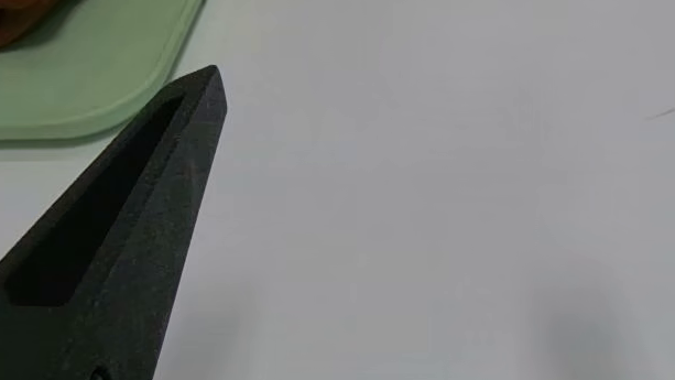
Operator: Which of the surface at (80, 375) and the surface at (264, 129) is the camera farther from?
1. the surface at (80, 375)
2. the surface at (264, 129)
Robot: 2.
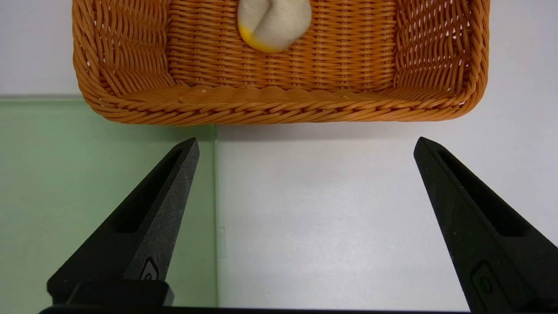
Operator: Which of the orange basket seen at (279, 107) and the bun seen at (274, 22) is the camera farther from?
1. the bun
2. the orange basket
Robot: 1.
